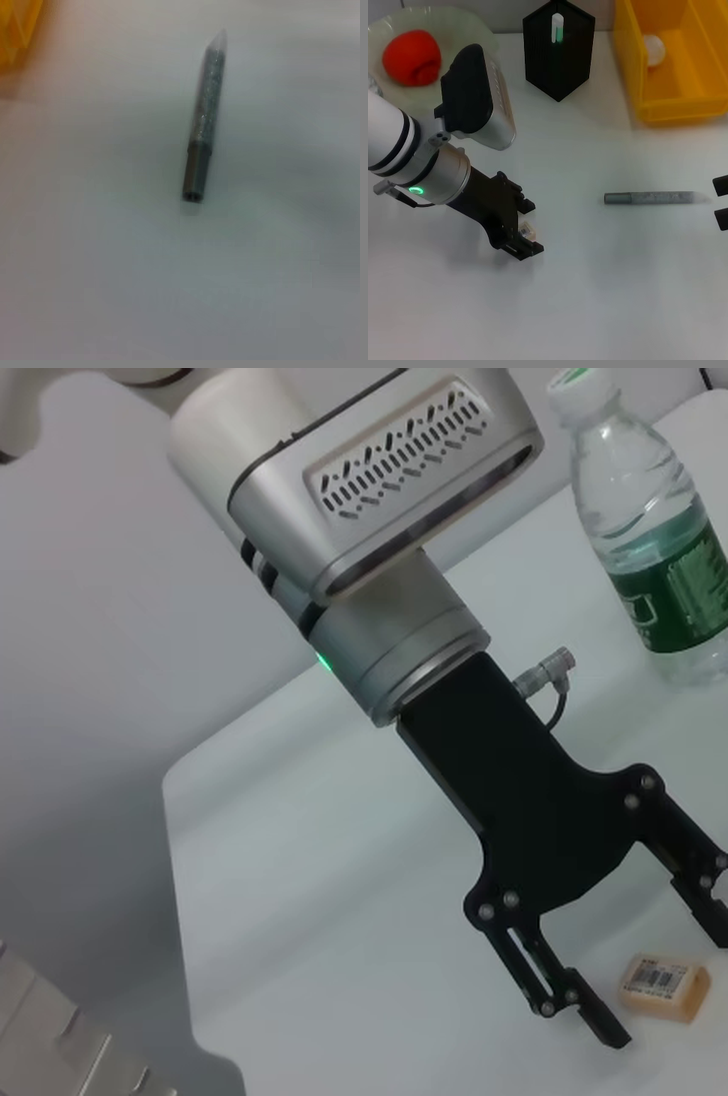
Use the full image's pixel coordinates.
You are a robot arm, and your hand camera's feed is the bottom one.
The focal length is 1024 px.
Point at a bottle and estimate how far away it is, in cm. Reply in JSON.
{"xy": [652, 543], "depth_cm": 52.6}
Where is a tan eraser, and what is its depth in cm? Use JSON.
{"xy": [664, 984], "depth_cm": 40.3}
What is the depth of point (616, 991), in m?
0.414
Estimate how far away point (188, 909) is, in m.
0.683
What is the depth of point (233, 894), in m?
0.670
